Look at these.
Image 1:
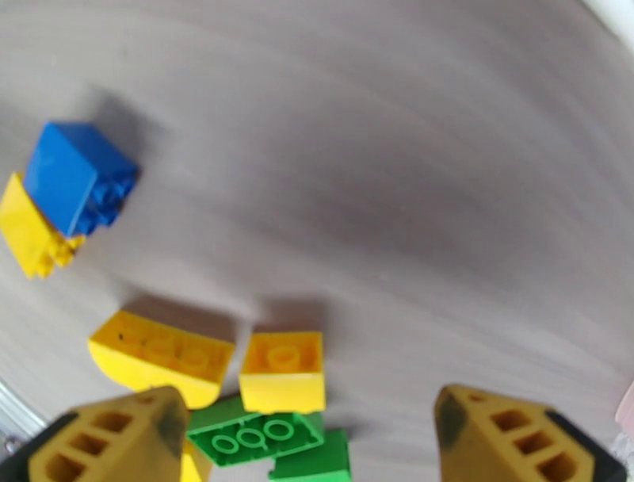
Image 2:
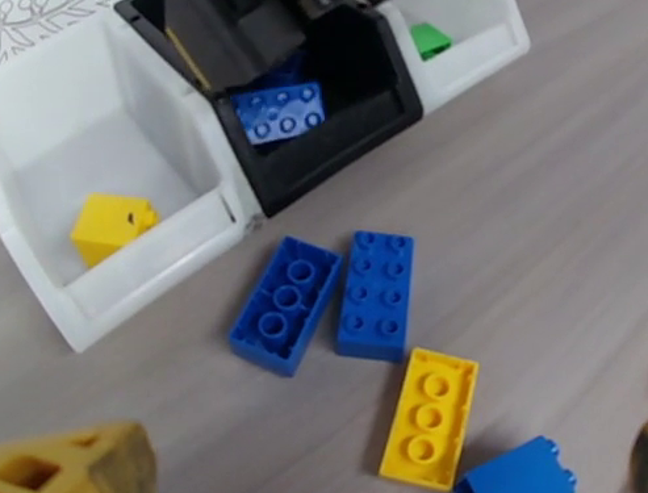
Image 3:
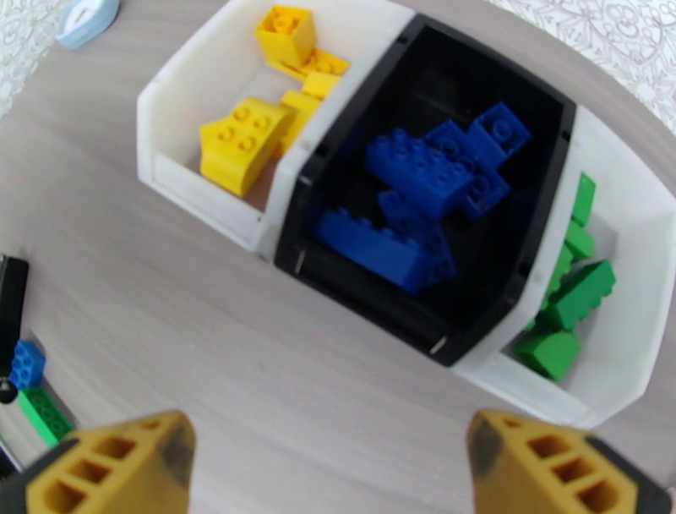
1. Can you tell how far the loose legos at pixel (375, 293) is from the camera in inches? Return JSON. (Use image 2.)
{"value_in": 10.5}
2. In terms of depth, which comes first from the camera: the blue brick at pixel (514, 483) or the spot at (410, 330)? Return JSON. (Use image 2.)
{"value": "blue brick at pixel (514, 483)"}
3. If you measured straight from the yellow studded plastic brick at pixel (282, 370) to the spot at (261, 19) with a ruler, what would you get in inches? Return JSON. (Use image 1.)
{"value_in": 5.4}
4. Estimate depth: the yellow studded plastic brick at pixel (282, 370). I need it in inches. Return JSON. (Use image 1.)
{"value_in": 4.6}
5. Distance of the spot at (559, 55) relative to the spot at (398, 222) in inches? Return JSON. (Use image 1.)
{"value_in": 5.0}
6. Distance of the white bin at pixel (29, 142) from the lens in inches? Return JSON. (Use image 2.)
{"value_in": 13.2}
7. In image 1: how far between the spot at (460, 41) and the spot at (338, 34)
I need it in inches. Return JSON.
{"value_in": 2.1}
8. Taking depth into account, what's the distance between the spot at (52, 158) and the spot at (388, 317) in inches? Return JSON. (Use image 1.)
{"value_in": 6.2}
